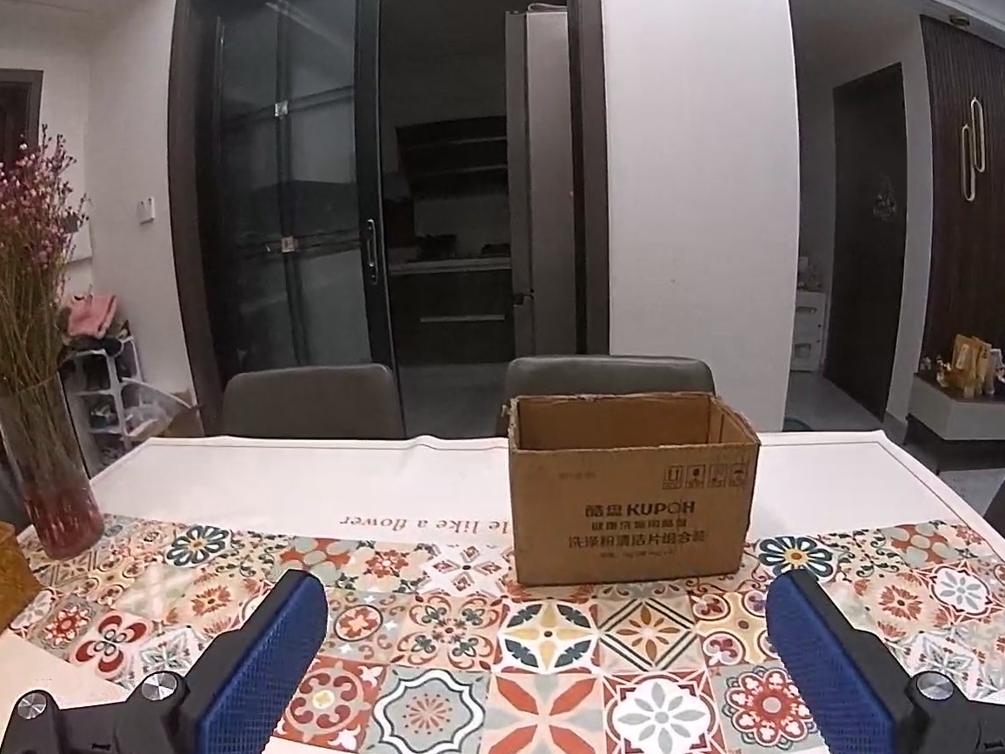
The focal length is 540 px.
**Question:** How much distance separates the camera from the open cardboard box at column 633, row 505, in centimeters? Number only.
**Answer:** 48.8

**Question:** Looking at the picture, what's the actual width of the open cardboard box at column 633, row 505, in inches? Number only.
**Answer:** 9.1

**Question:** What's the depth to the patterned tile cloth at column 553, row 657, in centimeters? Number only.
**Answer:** 43.4

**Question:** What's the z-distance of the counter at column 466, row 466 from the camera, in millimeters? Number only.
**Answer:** 790

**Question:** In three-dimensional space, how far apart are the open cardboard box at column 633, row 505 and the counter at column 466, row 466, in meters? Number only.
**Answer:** 0.363

